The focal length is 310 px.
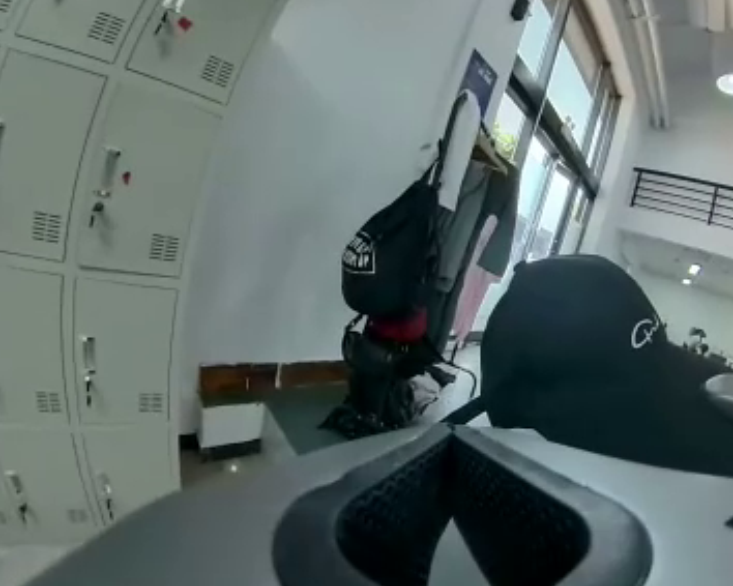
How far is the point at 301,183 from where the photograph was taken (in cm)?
137.0

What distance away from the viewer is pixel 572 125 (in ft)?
9.723

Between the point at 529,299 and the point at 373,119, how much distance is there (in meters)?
1.502

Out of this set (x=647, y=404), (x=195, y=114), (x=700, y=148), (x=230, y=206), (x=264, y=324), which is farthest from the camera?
(x=700, y=148)

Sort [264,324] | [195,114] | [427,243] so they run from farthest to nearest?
[264,324] → [427,243] → [195,114]

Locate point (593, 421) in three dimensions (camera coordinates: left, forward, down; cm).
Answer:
(-15.1, 17.2, 9.3)

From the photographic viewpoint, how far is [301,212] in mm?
1419

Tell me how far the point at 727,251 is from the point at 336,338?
21.705 ft

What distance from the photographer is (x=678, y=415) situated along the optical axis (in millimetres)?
135

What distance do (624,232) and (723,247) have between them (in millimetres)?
2013

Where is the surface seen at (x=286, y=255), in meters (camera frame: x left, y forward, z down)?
(0.365, 1.454, -0.166)

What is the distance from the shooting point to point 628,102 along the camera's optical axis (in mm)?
3728

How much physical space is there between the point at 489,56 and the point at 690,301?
828.2 cm

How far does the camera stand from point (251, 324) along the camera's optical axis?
147.0cm

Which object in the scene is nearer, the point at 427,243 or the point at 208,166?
the point at 208,166

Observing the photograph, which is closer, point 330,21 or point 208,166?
point 208,166

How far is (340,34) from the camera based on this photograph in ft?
3.876

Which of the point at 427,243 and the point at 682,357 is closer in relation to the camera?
the point at 682,357

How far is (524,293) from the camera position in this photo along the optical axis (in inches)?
8.50

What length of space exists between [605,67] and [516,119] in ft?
9.862

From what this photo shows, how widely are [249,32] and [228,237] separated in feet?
2.583

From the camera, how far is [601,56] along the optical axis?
125.38 inches

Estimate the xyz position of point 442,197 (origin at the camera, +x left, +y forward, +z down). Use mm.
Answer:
(-273, 1114, -358)
